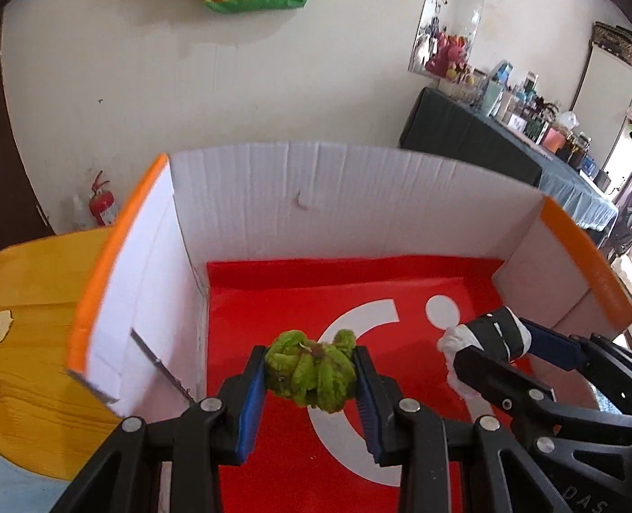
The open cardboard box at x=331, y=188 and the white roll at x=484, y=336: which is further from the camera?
the open cardboard box
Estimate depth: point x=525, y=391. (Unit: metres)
about 0.075 m
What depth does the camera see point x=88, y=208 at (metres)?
about 0.963 m
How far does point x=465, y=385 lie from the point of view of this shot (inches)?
about 4.5 in
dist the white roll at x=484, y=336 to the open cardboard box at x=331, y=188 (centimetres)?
about 11.7 cm
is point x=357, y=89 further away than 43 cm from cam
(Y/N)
Y
